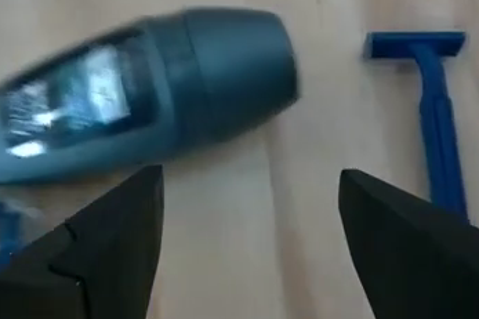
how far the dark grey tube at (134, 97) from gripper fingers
about 43 mm
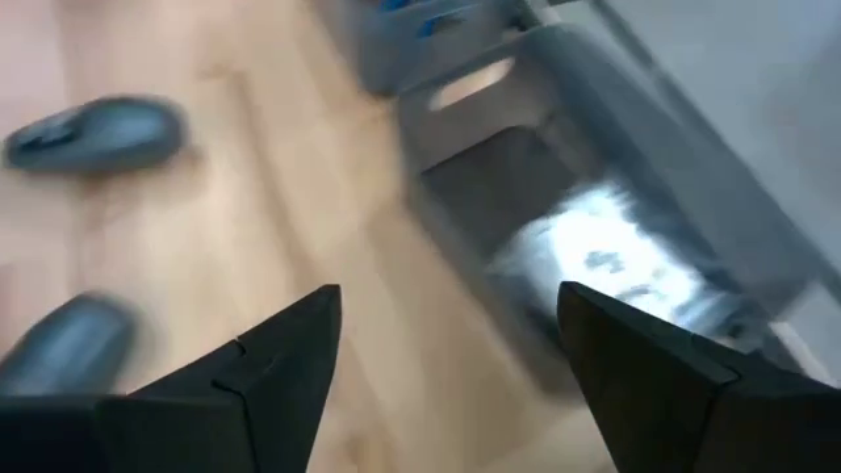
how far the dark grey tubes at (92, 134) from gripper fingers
about 264 mm
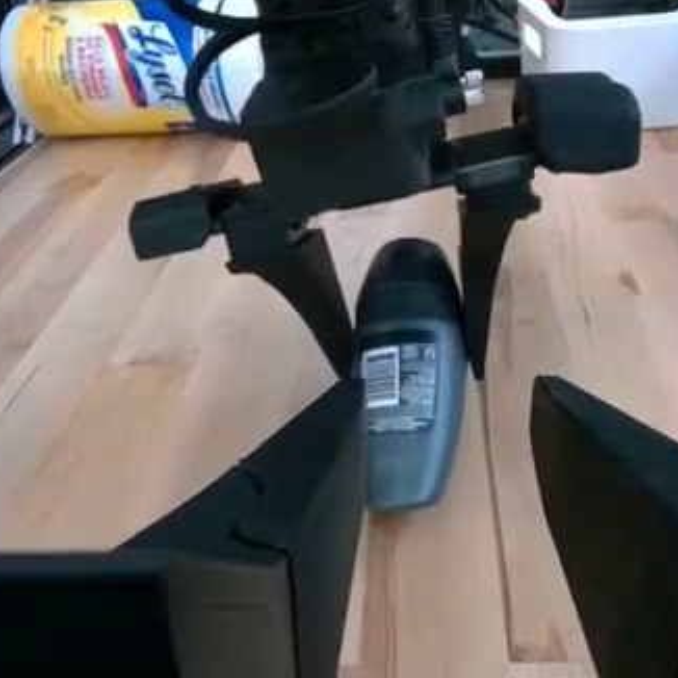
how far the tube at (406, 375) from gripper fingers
about 133 mm
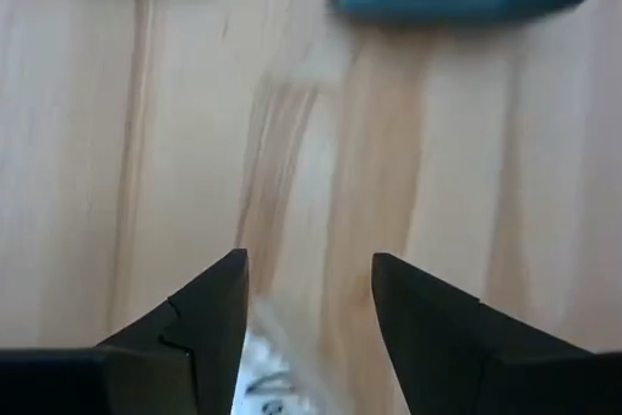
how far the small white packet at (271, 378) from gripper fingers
about 92 mm
